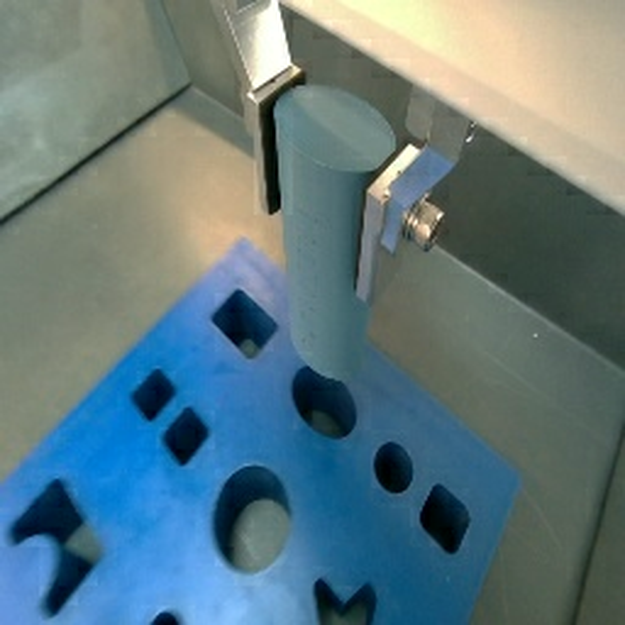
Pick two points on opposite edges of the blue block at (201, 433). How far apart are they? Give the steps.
True size ≈ 25.7 cm
Opposite edges: (52, 433), (469, 433)
Size in pixels = 469 - 52 = 417 px
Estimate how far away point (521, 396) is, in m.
0.293
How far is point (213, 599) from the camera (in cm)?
19.2
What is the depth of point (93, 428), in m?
0.236
